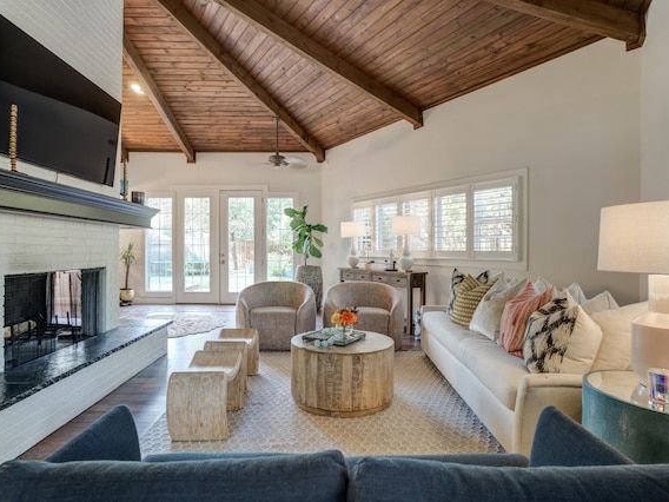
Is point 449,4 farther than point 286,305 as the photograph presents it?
No

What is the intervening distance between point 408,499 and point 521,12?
379 cm

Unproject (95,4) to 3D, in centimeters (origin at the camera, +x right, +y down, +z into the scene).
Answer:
(-203, -210, 319)

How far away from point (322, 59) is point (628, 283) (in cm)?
386

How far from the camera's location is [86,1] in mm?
3069

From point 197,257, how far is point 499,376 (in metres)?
6.49

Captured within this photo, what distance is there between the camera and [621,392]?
1597 millimetres

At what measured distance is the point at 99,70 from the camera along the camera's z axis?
10.7 feet

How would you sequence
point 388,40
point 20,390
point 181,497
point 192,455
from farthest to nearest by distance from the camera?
point 388,40
point 20,390
point 192,455
point 181,497

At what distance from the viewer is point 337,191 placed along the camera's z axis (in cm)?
708

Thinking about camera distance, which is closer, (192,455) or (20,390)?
(192,455)

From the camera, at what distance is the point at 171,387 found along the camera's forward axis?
2321mm

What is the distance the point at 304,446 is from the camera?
7.42 feet

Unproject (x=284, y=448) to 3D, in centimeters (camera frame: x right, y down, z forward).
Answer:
(-30, 116, 223)

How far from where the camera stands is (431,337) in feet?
12.0

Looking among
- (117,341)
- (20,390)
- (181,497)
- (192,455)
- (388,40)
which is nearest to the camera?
(181,497)

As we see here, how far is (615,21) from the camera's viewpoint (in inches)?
120

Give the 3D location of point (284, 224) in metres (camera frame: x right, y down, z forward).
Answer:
(-1.00, -0.53, 7.55)

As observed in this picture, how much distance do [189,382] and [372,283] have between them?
2.81 metres

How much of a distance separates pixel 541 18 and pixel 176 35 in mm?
4287

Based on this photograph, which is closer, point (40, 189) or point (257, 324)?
point (40, 189)

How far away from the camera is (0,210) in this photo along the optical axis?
7.36 ft

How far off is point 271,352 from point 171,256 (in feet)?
14.0
